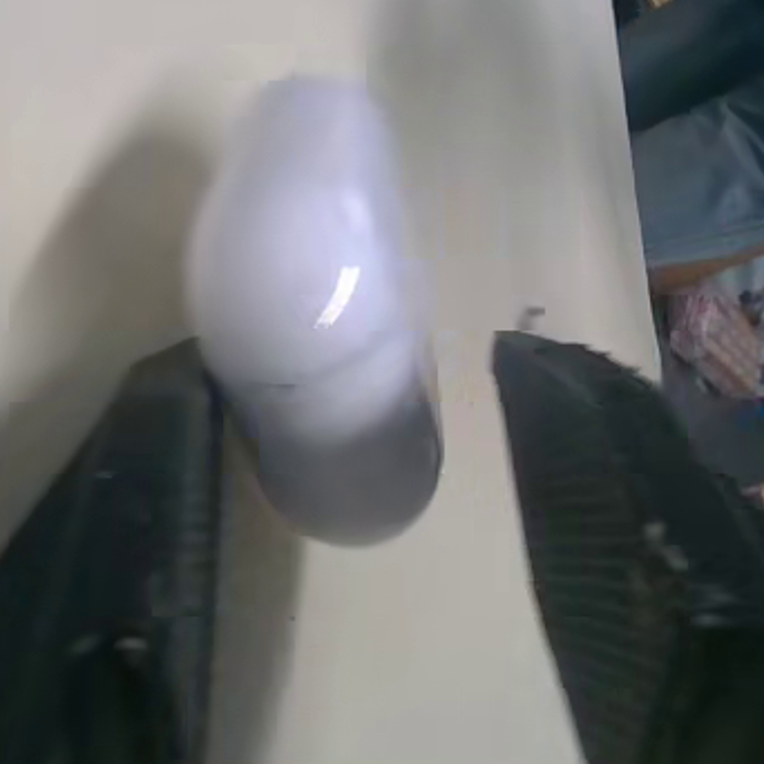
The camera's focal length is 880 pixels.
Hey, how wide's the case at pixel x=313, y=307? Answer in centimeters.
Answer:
2.1 cm
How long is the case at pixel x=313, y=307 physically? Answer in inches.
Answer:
1.9 in
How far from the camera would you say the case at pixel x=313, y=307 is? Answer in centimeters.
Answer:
7.4 cm
